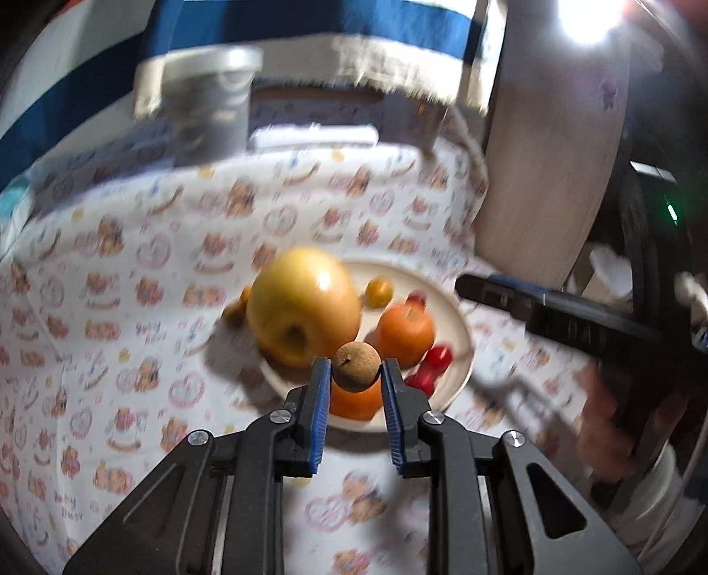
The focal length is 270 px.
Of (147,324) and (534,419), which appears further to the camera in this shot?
(147,324)

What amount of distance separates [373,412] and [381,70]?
29.7 cm

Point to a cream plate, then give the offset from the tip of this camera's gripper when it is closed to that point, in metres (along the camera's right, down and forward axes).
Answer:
[458,327], offset (0.105, -0.002, 0.122)

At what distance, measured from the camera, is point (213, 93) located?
0.156 metres

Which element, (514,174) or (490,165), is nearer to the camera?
(514,174)

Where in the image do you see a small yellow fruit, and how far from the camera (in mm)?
(379,292), 274 mm

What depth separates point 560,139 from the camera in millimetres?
238

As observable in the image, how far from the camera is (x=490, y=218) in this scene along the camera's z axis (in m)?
0.387

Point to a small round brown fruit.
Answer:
(356, 367)

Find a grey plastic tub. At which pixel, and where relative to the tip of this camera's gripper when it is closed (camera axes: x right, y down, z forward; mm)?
[210,115], offset (-121, -188, 41)

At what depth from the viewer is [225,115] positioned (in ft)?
0.590

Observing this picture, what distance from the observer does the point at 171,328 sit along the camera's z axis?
239 mm

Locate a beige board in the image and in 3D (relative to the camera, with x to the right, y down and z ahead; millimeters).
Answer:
[553,146], at (274, -202, 252)

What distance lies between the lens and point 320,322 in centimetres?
17.8

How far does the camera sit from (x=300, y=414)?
0.081 metres

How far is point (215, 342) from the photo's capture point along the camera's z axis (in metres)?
0.236

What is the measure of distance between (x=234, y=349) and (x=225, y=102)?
22.4 cm

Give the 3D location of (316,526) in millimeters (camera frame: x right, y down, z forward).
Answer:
(-23, 150, 127)

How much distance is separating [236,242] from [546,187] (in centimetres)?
40.0

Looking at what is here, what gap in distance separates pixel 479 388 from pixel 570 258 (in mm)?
244

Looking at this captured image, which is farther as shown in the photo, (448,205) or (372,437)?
(448,205)

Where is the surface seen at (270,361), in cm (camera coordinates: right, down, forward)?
(-6.4, 5.2, 20.0)

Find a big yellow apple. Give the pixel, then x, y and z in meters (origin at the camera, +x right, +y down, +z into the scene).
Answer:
(303,305), at (-0.032, 0.007, 0.175)
